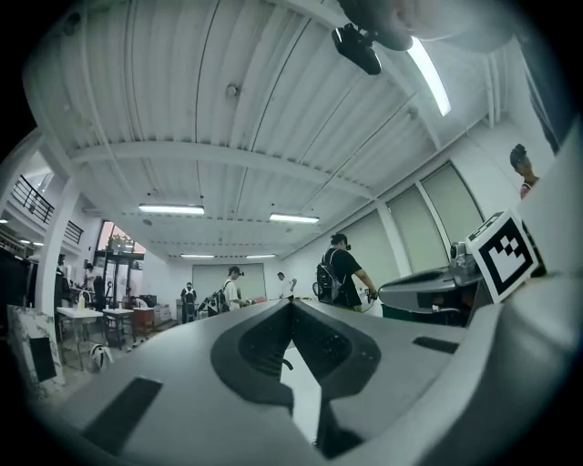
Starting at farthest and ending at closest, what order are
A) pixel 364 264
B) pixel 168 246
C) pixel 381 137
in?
pixel 168 246 > pixel 364 264 > pixel 381 137

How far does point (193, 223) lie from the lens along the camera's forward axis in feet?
10.151

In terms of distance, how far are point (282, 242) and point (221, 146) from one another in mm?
4164

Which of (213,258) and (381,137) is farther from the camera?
(213,258)

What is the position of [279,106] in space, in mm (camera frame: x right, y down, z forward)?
(-126, -1408, 1229)

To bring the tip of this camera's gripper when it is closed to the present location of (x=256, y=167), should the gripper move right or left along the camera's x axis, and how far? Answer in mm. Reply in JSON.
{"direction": "left", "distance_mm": 479}

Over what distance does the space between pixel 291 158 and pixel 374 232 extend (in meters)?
2.721

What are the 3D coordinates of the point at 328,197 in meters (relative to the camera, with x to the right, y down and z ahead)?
(0.870, -0.806, 3.050)

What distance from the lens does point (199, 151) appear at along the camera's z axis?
1.401 metres

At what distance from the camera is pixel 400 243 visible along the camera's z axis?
2.551 meters

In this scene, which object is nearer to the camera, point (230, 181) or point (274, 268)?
point (230, 181)

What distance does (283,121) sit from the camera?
1.410 m

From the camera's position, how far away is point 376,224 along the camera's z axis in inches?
124.77

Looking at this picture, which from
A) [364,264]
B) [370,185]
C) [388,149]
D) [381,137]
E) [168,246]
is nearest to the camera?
[381,137]

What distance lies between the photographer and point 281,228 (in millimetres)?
4194

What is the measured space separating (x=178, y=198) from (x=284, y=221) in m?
2.641

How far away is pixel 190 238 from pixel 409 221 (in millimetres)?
6045

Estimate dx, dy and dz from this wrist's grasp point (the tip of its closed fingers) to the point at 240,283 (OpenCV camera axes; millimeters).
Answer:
(-1783, 1799, 4510)

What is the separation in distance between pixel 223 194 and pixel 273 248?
3.099m

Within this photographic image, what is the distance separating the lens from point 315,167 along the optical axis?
2.237 m

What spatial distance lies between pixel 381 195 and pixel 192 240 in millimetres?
5738

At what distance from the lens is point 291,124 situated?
145.9cm

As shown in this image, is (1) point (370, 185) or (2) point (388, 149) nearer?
(2) point (388, 149)

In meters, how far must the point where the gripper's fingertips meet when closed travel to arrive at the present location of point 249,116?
1.873

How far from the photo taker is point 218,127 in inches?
51.64

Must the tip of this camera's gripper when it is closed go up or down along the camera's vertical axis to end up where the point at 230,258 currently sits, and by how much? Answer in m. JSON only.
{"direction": "down", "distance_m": 0.977}

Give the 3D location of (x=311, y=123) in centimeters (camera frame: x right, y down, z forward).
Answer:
(26.1, -138.1, 147.0)
